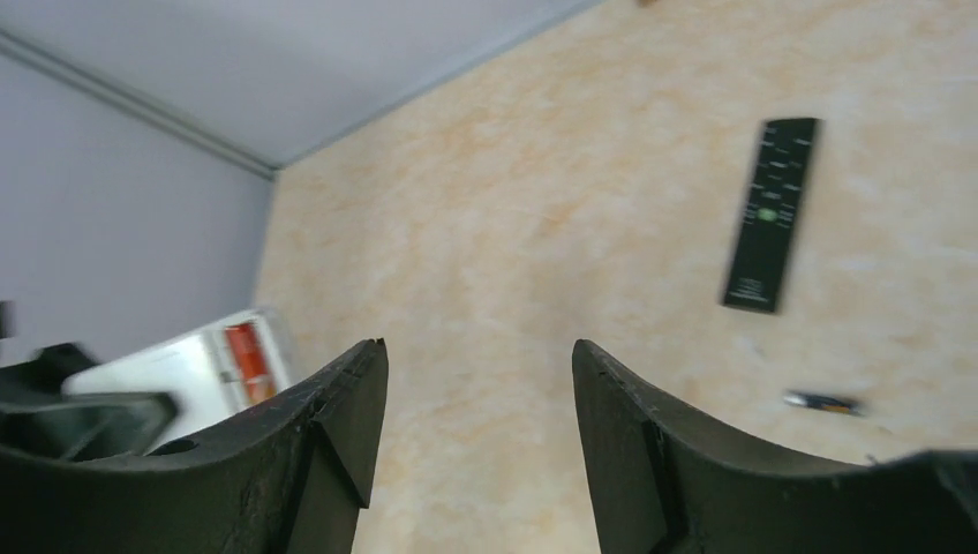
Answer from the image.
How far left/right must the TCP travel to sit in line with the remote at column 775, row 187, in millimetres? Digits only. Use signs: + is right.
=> 216
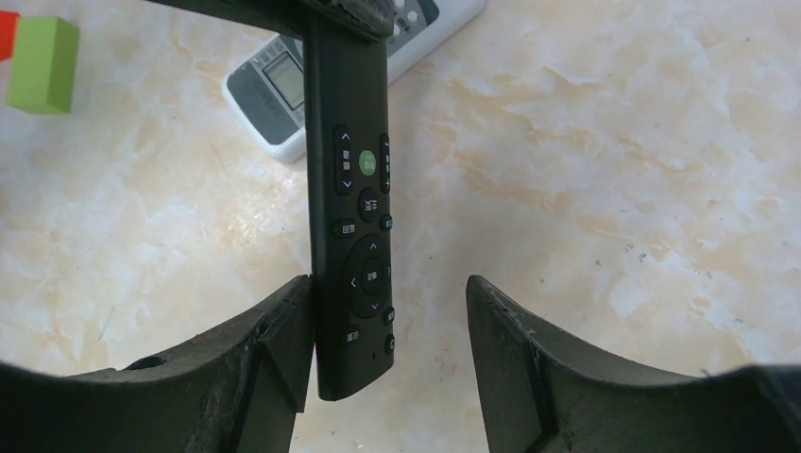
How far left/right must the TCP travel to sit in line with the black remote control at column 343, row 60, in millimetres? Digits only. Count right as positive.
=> -14
